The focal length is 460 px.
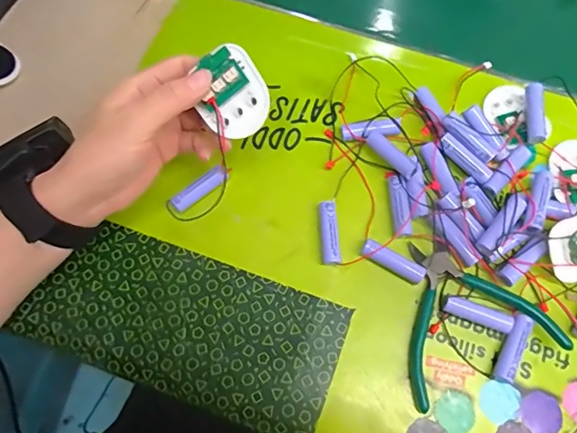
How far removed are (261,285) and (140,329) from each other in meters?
0.10

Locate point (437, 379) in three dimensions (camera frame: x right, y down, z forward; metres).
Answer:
(0.108, 0.118, 0.326)

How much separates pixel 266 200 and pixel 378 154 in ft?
0.33

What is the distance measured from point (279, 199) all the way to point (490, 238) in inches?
6.56

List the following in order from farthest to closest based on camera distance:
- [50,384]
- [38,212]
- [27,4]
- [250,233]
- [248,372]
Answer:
[50,384]
[27,4]
[250,233]
[248,372]
[38,212]

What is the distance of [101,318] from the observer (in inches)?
13.98

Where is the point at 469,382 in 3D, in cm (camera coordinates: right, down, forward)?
(13.1, 11.9, 32.4)

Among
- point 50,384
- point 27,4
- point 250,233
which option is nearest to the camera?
point 250,233

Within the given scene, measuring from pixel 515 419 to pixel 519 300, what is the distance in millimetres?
82

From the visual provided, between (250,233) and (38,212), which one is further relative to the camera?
(250,233)

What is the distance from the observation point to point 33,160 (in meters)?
0.31

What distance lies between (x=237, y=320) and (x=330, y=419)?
0.10m

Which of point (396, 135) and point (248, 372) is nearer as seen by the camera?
point (248, 372)

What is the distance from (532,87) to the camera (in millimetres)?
367

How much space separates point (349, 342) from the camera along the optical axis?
339 mm

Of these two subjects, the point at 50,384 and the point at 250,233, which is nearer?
the point at 250,233

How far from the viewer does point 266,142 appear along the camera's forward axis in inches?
15.60

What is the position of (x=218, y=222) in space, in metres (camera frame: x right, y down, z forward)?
(-0.056, 0.005, 0.375)

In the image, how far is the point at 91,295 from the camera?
0.36m

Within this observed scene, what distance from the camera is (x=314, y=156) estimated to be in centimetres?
39.0

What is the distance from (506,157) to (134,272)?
1.027 ft

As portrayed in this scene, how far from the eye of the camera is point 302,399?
0.33m

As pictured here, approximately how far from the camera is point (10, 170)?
316mm
